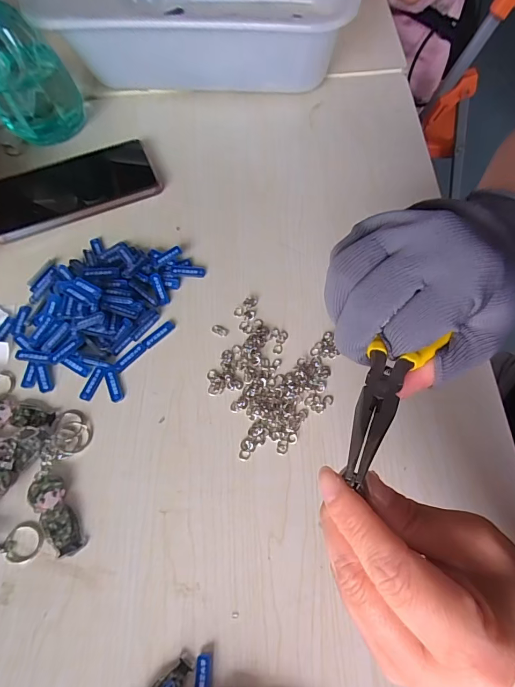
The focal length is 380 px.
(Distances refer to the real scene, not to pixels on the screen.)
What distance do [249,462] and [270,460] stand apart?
16mm

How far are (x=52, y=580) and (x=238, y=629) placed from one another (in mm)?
130

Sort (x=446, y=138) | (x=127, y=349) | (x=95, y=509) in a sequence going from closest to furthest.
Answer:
1. (x=95, y=509)
2. (x=127, y=349)
3. (x=446, y=138)

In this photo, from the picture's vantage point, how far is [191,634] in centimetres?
23.4

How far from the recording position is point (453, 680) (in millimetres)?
106

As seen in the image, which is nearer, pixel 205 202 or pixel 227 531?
pixel 227 531

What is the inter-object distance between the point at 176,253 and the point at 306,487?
23.8 cm

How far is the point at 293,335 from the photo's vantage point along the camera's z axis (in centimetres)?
32.5

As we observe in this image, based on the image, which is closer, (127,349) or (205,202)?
(127,349)

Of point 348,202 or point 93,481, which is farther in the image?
point 348,202

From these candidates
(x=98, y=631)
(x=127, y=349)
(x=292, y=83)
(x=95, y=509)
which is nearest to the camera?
(x=98, y=631)

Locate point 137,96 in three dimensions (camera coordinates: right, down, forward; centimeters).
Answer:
(-13.6, -28.4, 49.8)

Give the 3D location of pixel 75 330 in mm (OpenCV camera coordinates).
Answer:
(-146, -8, 335)

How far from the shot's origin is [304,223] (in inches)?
15.20

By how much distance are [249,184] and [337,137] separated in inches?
4.63

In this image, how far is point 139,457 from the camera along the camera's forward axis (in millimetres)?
294

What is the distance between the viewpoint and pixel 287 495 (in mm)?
267

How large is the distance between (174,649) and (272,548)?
84 millimetres

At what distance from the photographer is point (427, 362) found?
0.17 meters

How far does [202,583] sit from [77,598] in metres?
0.08

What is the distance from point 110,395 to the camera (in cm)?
31.8

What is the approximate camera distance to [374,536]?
0.12 meters

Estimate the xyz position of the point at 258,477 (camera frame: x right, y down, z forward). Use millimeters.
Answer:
(2, 100, 275)
